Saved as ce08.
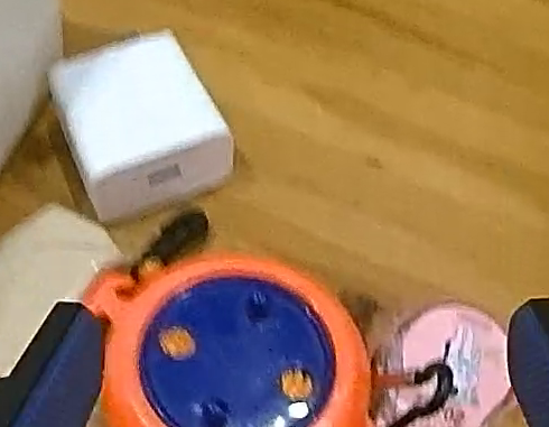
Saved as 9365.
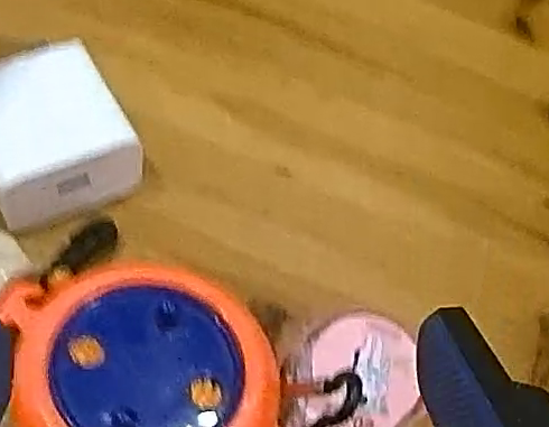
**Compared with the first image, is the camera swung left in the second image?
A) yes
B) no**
B

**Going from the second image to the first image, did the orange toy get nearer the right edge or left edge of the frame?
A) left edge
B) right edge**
B

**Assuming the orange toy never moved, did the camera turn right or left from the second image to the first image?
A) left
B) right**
A

